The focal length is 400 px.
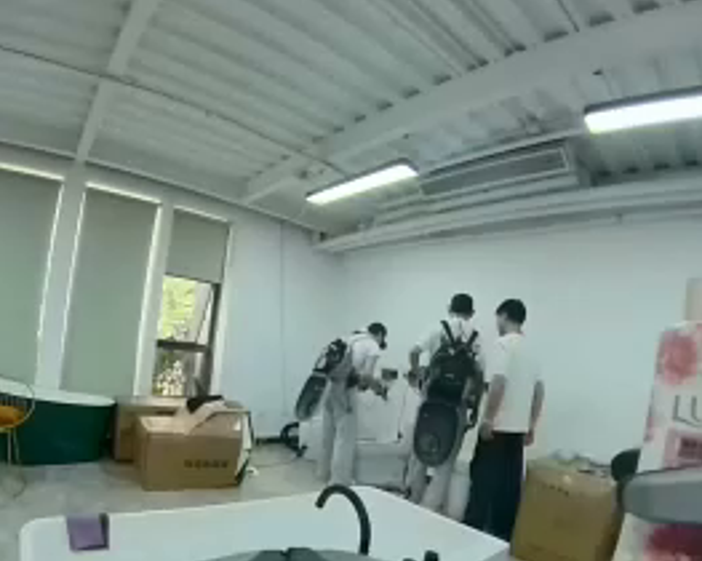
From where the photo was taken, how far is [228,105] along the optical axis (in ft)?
9.40

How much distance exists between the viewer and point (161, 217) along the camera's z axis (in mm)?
3913

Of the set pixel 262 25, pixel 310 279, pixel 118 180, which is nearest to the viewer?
pixel 262 25

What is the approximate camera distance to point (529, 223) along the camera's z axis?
3711mm

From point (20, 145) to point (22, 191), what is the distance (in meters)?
0.43

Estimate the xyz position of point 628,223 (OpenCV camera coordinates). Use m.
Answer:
(2.302, -0.548, 3.147)

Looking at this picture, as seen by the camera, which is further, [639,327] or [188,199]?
[188,199]

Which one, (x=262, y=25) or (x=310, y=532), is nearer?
(x=310, y=532)

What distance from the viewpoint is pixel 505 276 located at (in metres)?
3.85

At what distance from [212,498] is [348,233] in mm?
3445

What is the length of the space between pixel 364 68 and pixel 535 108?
3.759 ft

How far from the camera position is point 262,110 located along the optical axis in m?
2.94

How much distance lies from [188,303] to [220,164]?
5.020 ft

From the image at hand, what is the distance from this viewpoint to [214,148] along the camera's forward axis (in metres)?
3.52

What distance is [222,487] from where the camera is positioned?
2.75 metres

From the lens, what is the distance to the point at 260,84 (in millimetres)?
2619

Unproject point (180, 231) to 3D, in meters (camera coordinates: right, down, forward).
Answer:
(-1.796, -0.574, 4.103)
